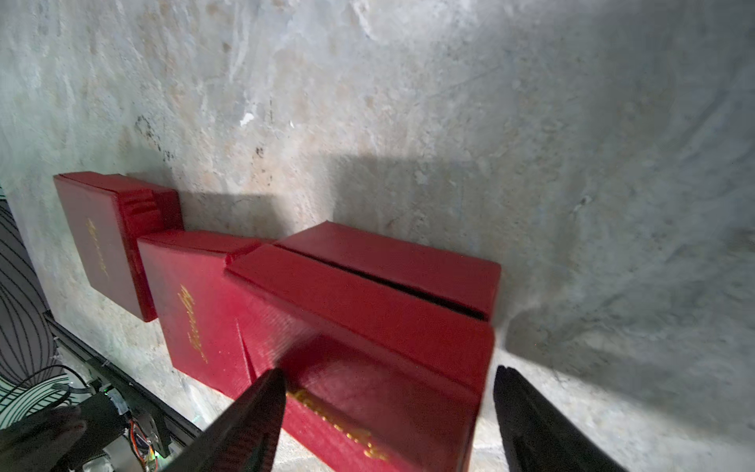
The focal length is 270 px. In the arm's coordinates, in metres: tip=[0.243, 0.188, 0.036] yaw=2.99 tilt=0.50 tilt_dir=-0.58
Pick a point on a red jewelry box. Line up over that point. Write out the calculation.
Red jewelry box: at (386, 359)
Going straight down, the gripper lands at: (386, 384)
Error right in the picture: about 0.009 m
Error up in the picture: about 0.027 m
Picture right, in the arm's axes = (cos(yaw), sin(yaw)) = (cos(2.99), sin(2.99)) = (-0.989, 0.151)
Picture up, in the arm's axes = (-sin(yaw), cos(yaw)) = (-0.151, -0.989)
Move = error right * picture right + error up * picture up = 0.009 * (-0.989, 0.151) + 0.027 * (-0.151, -0.989) = (-0.013, -0.025) m
Goal = tip + move = (0.243, 0.188) + (-0.013, -0.025) = (0.230, 0.163) m
Length of the move = sqrt((-0.013)^2 + (-0.025)^2) = 0.028 m
Lined up to begin with (within 0.02 m)? 0.028 >= 0.02, so no
